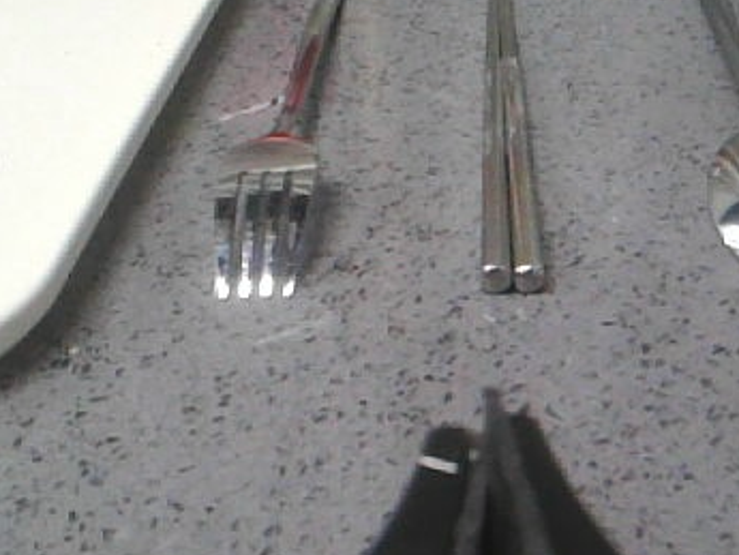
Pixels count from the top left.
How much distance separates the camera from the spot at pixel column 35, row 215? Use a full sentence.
The estimated depth of the spot at pixel column 35, row 215 from the camera is 27.2 cm.
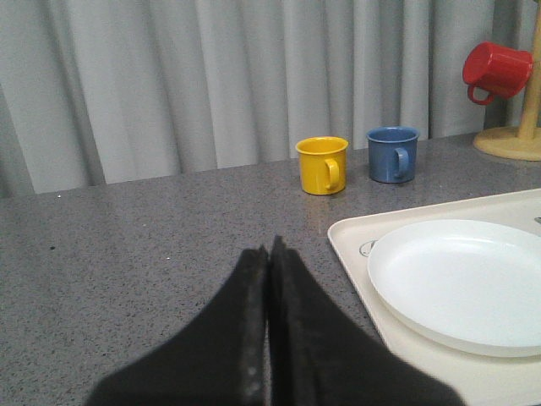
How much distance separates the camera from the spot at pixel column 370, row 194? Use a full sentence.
The estimated depth of the spot at pixel column 370, row 194 from the camera is 60.2 cm.
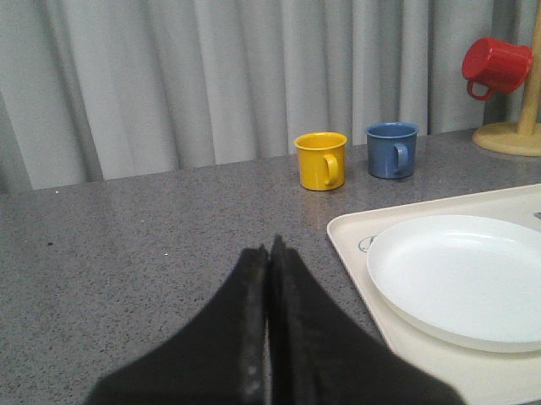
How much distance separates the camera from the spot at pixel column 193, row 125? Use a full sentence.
The estimated depth of the spot at pixel column 193, row 125 from the camera is 75.3 cm.
